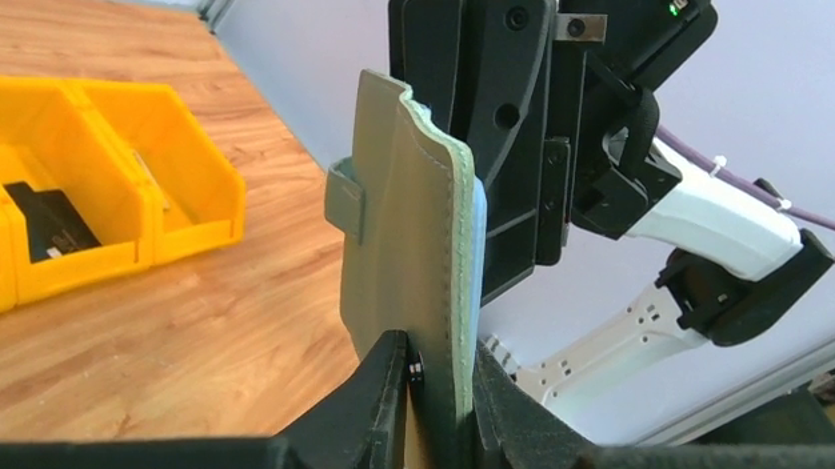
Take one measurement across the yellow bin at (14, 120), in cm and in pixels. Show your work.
True size ≈ 18.4 cm
Opposite edges: (0, 78), (101, 280)
Apparent size = √((101 − 0)² + (280 − 78)²) = 226 px
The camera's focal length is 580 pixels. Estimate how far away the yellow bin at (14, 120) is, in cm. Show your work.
Distance from the camera = focal length × true size ÷ apparent size = 580 × 18.4 ÷ 226 = 47.2 cm
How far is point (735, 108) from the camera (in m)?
0.750
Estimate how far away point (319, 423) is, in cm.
8.5
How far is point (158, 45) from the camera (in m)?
0.780
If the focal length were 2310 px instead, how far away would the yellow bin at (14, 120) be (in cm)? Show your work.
Distance from the camera = focal length × true size ÷ apparent size = 2310 × 18.4 ÷ 226 = 188.1 cm
